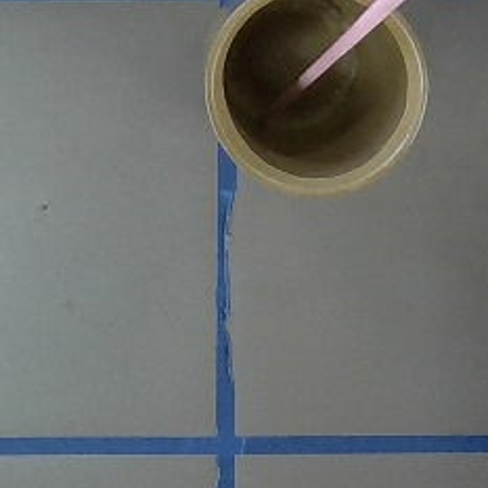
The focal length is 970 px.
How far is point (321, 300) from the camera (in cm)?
50.3
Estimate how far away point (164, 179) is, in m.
0.493
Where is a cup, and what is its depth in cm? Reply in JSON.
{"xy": [329, 143], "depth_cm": 43.5}
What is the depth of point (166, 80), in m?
0.485
